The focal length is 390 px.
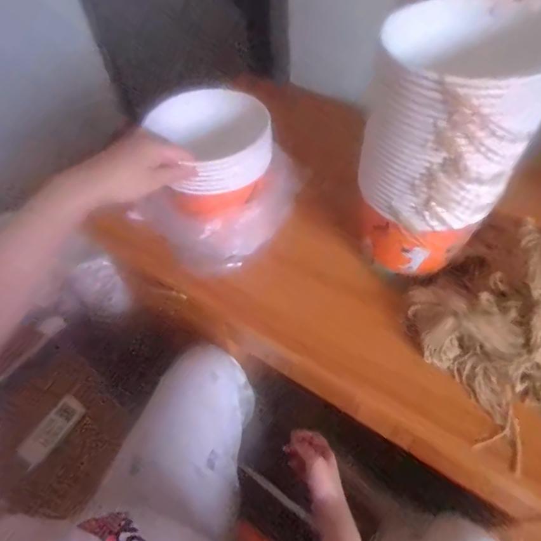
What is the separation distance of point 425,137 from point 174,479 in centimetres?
56.6

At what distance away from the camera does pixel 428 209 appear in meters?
0.42

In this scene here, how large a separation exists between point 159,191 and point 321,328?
0.994 ft

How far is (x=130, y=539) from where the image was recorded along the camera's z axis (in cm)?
32.6

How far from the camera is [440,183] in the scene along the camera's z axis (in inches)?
15.61

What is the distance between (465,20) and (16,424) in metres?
1.02

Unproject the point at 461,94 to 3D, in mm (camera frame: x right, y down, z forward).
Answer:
(155, -143, 320)

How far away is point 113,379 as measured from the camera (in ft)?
2.99

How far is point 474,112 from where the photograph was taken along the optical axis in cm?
32.8

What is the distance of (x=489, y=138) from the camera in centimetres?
34.6

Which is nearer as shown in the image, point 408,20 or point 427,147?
point 427,147

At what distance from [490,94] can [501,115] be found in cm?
2.4

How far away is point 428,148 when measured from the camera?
37.1 centimetres

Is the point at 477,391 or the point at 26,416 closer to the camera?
the point at 477,391

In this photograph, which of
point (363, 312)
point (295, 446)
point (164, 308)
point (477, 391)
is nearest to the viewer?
point (477, 391)

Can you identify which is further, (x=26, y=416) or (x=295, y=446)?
(x=26, y=416)

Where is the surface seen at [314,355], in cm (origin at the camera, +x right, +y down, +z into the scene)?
(6.6, 12.8, 59.3)

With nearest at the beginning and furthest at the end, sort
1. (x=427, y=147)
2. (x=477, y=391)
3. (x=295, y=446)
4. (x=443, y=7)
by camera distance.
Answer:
(x=427, y=147)
(x=443, y=7)
(x=477, y=391)
(x=295, y=446)

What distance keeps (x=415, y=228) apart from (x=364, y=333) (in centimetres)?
18.3

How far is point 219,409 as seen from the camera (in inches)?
25.77

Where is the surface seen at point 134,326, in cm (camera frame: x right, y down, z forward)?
(-32.5, 13.5, 94.5)

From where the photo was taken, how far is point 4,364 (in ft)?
2.78

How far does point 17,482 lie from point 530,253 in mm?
897
